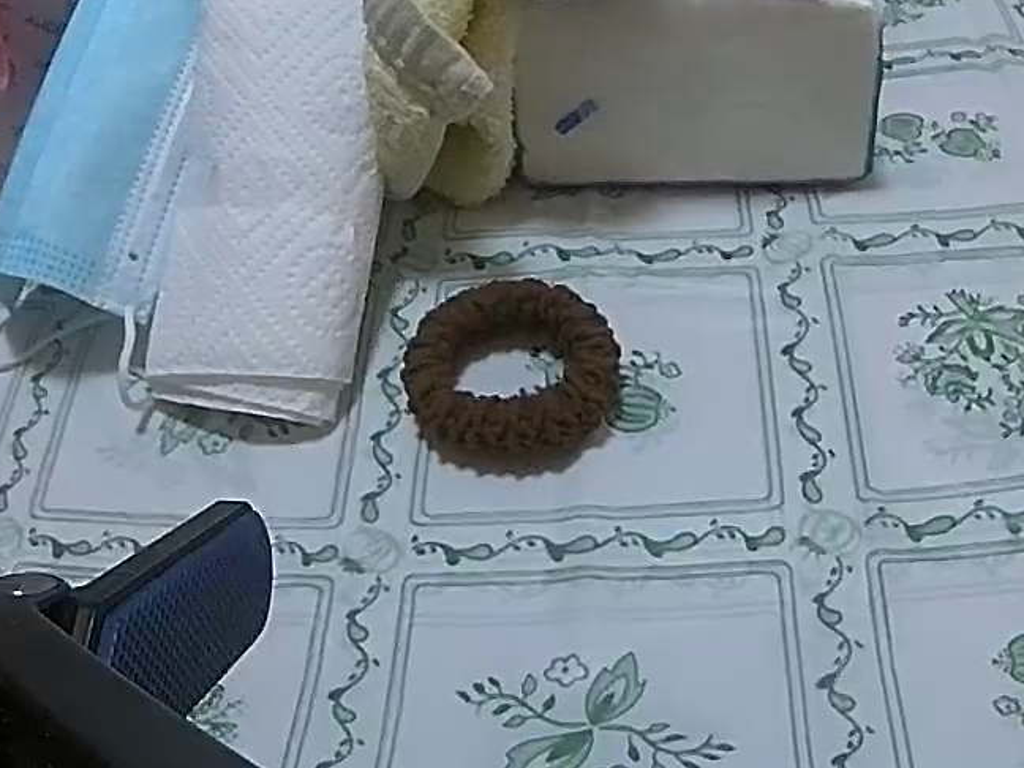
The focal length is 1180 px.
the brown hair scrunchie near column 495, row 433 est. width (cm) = 5.1
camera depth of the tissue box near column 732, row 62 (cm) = 30.5
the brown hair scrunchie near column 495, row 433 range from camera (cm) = 26.3
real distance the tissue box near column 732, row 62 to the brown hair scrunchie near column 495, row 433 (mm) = 114
